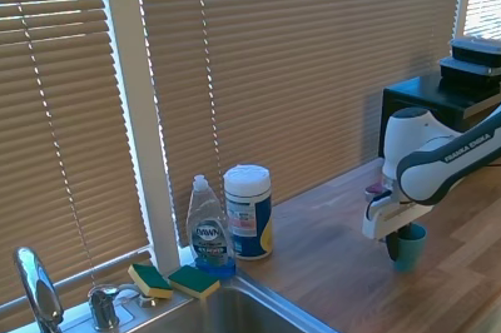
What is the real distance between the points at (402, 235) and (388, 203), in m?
0.136
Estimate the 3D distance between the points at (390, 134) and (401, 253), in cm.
30.7
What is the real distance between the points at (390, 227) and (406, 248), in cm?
11.5
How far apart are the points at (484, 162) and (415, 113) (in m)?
0.193
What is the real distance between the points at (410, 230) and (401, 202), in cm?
10.7
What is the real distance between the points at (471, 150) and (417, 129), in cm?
15.8
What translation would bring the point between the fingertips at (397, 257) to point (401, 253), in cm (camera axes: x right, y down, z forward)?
0.9, -0.9, 0.0
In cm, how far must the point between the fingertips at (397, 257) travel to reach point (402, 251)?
1.9
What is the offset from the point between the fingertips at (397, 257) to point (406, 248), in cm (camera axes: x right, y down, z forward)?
1.7, -2.1, -1.3
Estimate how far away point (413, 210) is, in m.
1.078
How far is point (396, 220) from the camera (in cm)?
105.3
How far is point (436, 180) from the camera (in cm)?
84.7
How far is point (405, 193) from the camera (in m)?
0.893
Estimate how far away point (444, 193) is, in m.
0.859
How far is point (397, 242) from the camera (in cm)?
110.3
